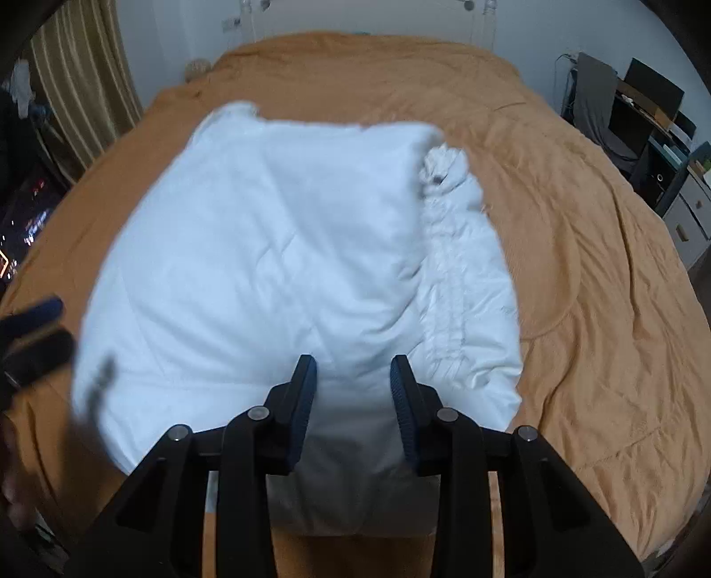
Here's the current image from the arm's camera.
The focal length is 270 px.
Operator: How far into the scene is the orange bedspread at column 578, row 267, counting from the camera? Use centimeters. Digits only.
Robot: 27.1
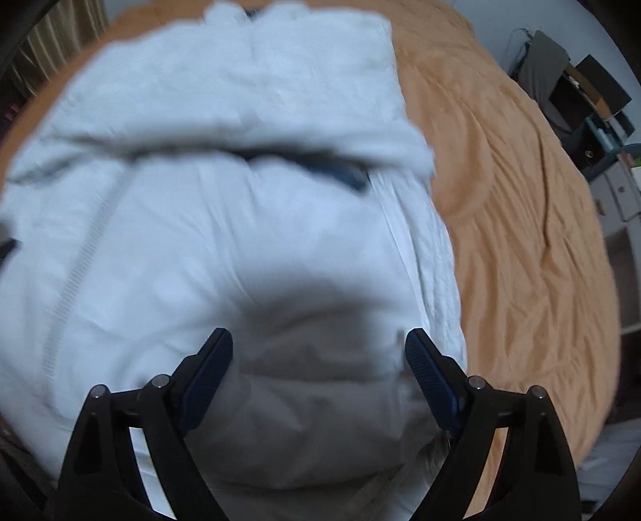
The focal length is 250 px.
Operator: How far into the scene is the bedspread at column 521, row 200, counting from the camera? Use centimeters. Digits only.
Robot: 25.2
